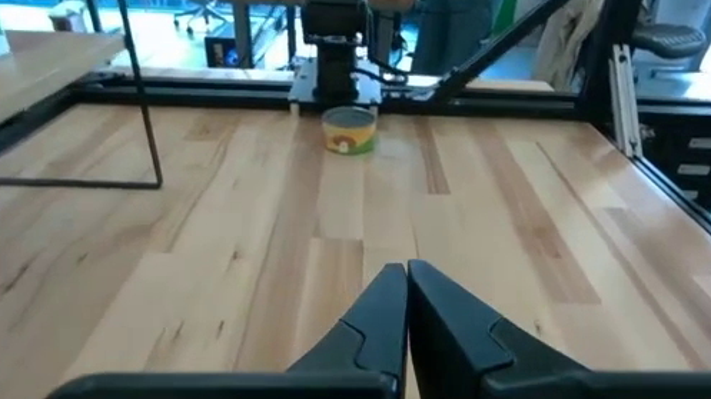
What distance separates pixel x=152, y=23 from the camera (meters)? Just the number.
3.673
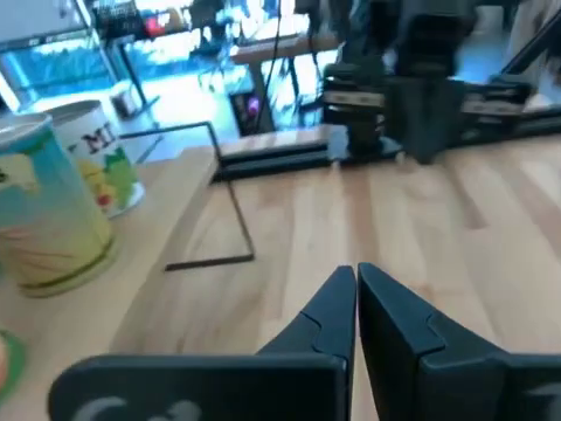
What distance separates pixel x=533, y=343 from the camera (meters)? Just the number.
0.301
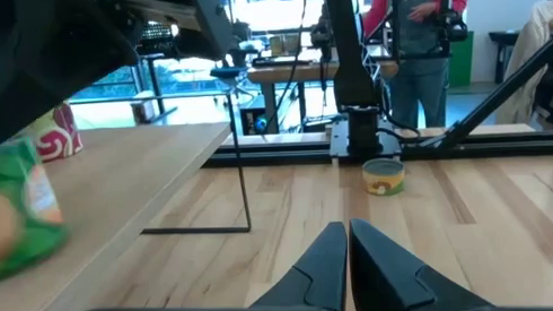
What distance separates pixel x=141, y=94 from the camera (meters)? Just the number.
3.707
